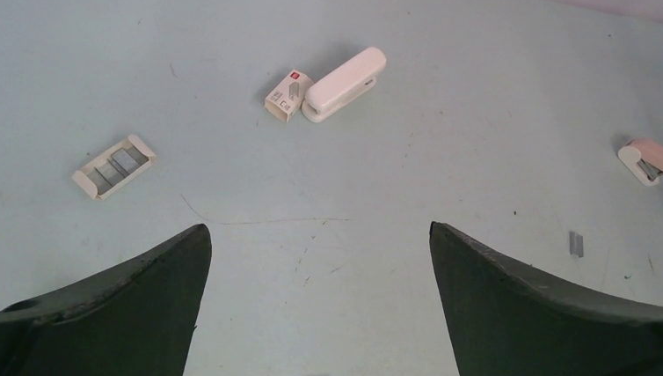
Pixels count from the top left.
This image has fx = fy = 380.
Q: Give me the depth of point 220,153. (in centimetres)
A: 37.6 cm.
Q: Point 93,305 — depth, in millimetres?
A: 74 mm.
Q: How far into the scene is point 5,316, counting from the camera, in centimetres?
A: 6.1 cm.
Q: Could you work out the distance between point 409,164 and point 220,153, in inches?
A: 8.2 in.
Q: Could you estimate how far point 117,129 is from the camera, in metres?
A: 0.357 m.
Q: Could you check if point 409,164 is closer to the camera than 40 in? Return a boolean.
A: True
